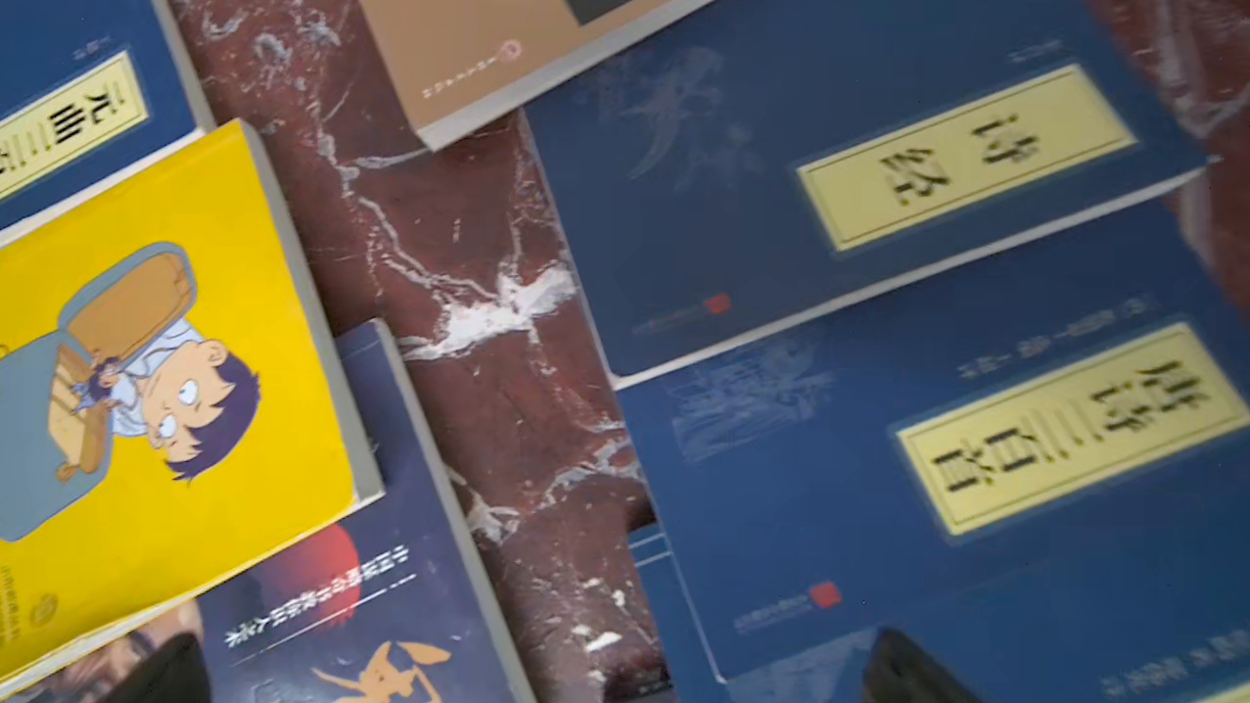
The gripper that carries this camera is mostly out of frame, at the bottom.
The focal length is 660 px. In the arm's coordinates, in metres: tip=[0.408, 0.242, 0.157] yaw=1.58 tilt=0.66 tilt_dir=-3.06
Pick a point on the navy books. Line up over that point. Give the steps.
Navy books: at (867, 157)
Going straight down, the gripper lands at: (557, 525)
Error right in the image ≈ 0.102 m
Error up in the image ≈ 0.112 m
Image right, in the arm's axes = (cos(yaw), sin(yaw)) = (cos(1.58), sin(1.58)) = (-0.009, 1.000)
Image up, in the arm's axes = (-sin(yaw), cos(yaw)) = (-1.000, -0.009)
Move = error right · image right + error up · image up = 0.102 · (-0.009, 1.000) + 0.112 · (-1.000, -0.009) = (-0.113, 0.101) m
New position = tip + move = (0.408, 0.242) + (-0.113, 0.101) = (0.295, 0.343) m
Length of the move = √((-0.113)² + 0.101²) = 0.152 m
Lined up before moving (within 0.02 m)? 0.152 ≥ 0.02, so no
